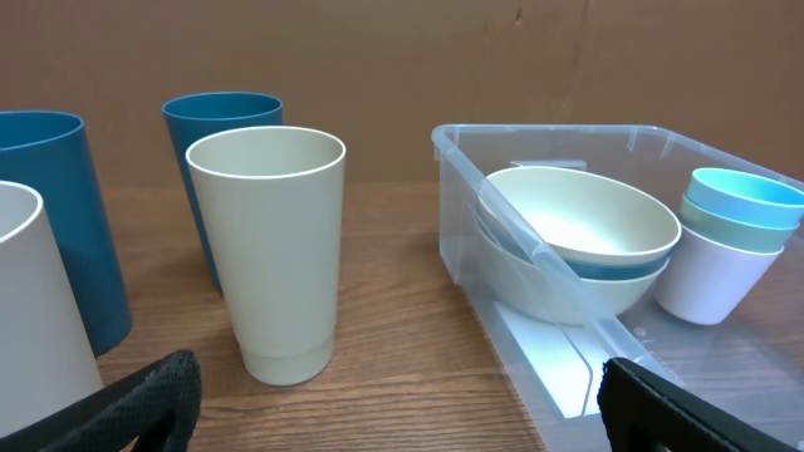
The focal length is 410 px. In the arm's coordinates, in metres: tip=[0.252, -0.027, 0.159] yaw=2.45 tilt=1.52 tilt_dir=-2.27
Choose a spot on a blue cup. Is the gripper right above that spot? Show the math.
Blue cup: at (45, 161)
Spot straight below the gripper: below the picture
Error right in the picture ≈ -0.204 m
Error up in the picture ≈ 0.154 m
Picture right, in the arm's axes = (cos(yaw), sin(yaw)) = (cos(2.45), sin(2.45)) = (-0.770, 0.638)
Picture up, in the arm's axes = (-sin(yaw), cos(yaw)) = (-0.638, -0.770)
Move = error right × picture right + error up × picture up = -0.204 × (-0.770, 0.638) + 0.154 × (-0.638, -0.770) = (0.059, -0.249) m
Target = tip + move = (0.252, -0.027) + (0.059, -0.249) = (0.311, -0.276) m
Distance to move = √(0.059² + (-0.249)²) = 0.256 m
Lined up (within 0.02 m)? 0.256 ≥ 0.02, so no
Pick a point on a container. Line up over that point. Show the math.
Container: at (733, 362)
Spot straight below the gripper: below the picture
Error right in the picture ≈ 0.284 m
Error up in the picture ≈ 0.170 m
Picture right, in the arm's axes = (cos(yaw), sin(yaw)) = (cos(2.45), sin(2.45)) = (-0.770, 0.638)
Picture up, in the arm's axes = (-sin(yaw), cos(yaw)) = (-0.638, -0.770)
Move = error right × picture right + error up × picture up = 0.284 × (-0.770, 0.638) + 0.170 × (-0.638, -0.770) = (-0.327, 0.050) m
Target = tip + move = (0.252, -0.027) + (-0.327, 0.050) = (-0.075, 0.023) m
Distance to move = √((-0.327)² + 0.050²) = 0.331 m
Lined up before moving (within 0.02 m)? 0.331 ≥ 0.02, so no
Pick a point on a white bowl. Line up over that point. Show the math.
White bowl: at (604, 224)
Spot straight below the gripper: below the picture
Error right in the picture ≈ 0.209 m
Error up in the picture ≈ 0.289 m
Picture right, in the arm's axes = (cos(yaw), sin(yaw)) = (cos(2.45), sin(2.45)) = (-0.770, 0.638)
Picture up, in the arm's axes = (-sin(yaw), cos(yaw)) = (-0.638, -0.770)
Move = error right × picture right + error up × picture up = 0.209 × (-0.770, 0.638) + 0.289 × (-0.638, -0.770) = (-0.345, -0.089) m
Target = tip + move = (0.252, -0.027) + (-0.345, -0.089) = (-0.093, -0.116) m
Distance to move = √((-0.345)² + (-0.089)²) = 0.356 m
Lined up before moving (within 0.02 m)? 0.356 ≥ 0.02, so no
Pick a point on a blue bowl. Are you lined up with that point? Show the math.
Blue bowl: at (726, 199)
Spot straight below the gripper: below the picture
Error right in the picture ≈ 0.248 m
Error up in the picture ≈ 0.210 m
Picture right, in the arm's axes = (cos(yaw), sin(yaw)) = (cos(2.45), sin(2.45)) = (-0.770, 0.638)
Picture up, in the arm's axes = (-sin(yaw), cos(yaw)) = (-0.638, -0.770)
Move = error right × picture right + error up × picture up = 0.248 × (-0.770, 0.638) + 0.210 × (-0.638, -0.770) = (-0.325, -0.003) m
Target = tip + move = (0.252, -0.027) + (-0.325, -0.003) = (-0.073, -0.030) m
Distance to move = √((-0.325)² + (-0.003)²) = 0.325 m
Lined up (within 0.02 m)? 0.325 ≥ 0.02, so no
